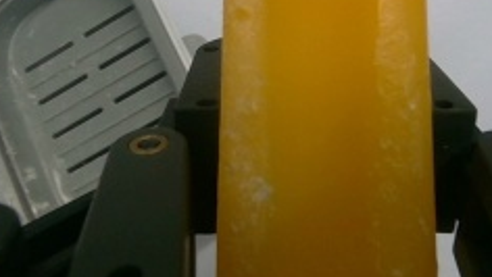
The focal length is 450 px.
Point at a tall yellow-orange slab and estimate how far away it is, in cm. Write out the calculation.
Pixel: (328, 259)
Edges: (224, 85), (428, 85)
Size in pixels = 428 - 224 = 204 px
Actual size ≈ 3.4 cm
Depth = focal length · actual size / size in pixels = 450 · 3.4 / 204 = 7.5 cm
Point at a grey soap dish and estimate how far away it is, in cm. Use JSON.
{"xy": [63, 59], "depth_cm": 19.5}
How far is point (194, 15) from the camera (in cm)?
23.8
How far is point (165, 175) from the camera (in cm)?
7.1
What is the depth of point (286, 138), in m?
0.073
